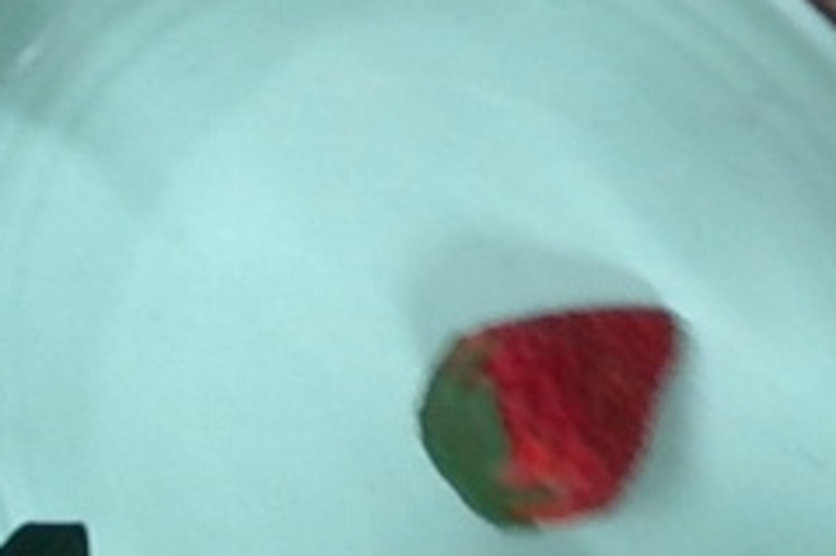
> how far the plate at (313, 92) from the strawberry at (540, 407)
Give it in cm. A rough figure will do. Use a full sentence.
The strawberry at (540, 407) lies at a distance from the plate at (313, 92) of about 6 centimetres.
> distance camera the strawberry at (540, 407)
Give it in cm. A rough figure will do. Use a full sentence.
The strawberry at (540, 407) has a depth from the camera of 18 centimetres.
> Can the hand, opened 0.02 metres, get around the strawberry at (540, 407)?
nope
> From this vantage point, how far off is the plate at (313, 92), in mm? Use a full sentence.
Relative to the camera, the plate at (313, 92) sits at a depth of 215 millimetres.
